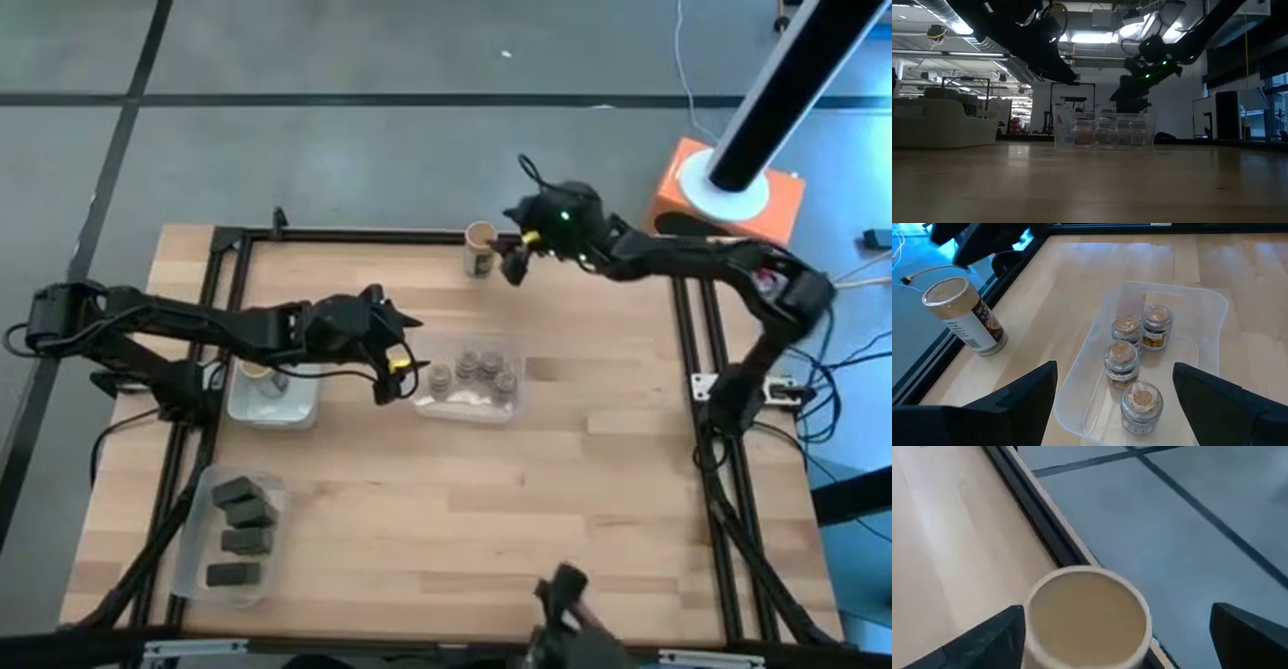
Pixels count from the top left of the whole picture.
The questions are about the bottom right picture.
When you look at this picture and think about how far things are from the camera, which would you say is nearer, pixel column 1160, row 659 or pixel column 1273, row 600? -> pixel column 1160, row 659
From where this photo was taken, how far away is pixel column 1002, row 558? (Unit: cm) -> 31
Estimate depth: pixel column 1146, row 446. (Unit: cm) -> 226
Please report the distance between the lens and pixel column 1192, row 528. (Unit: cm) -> 170
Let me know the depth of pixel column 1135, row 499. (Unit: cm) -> 181
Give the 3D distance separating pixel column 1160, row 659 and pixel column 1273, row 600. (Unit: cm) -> 140
